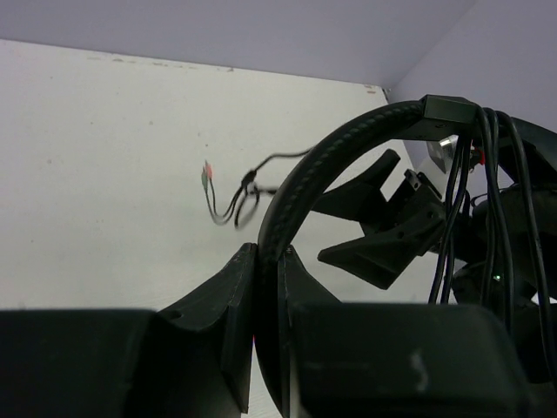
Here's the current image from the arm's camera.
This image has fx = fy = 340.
Operator: the camera and point x=119, y=254 less than 1 m apart? Return a boolean.
Robot: True
Operator: Looking at this photo, what's the depth of point x=331, y=91?
Robot: 0.864 m
Operator: Which one is deeper in the image, point x=261, y=163 or point x=327, y=68?
Robot: Point x=327, y=68
Operator: Hey, which is nearer the camera, point x=200, y=84 or point x=223, y=331?
Robot: Point x=223, y=331
Operator: distance camera point x=13, y=49
Robot: 0.578 m
